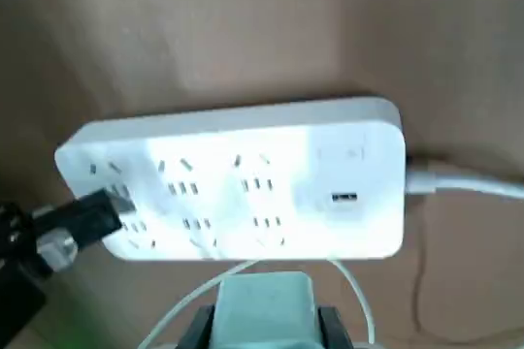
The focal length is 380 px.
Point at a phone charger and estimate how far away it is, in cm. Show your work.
Position in the image: (263, 337)
Opposite edges: (210, 342), (321, 333)
Size in the image = sqrt((321 - 210)^2 + (342 - 333)^2) = 111 px
Actual size ≈ 3.9 cm
Distance from the camera = focal length * actual size / size in the image = 380 * 3.9 / 111 = 13.4 cm
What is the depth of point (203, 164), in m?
0.189
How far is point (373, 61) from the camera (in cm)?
17.7
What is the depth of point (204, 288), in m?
0.295
